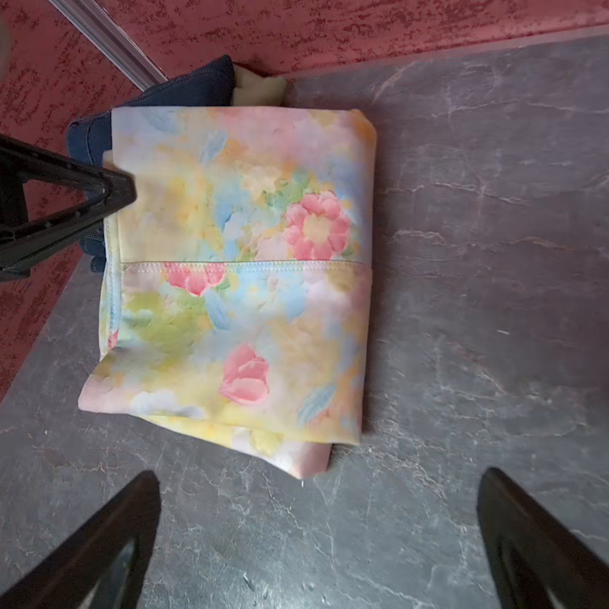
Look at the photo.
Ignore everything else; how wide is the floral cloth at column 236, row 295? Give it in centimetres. 20.6 centimeters
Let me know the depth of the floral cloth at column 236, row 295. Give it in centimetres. 25.0 centimeters
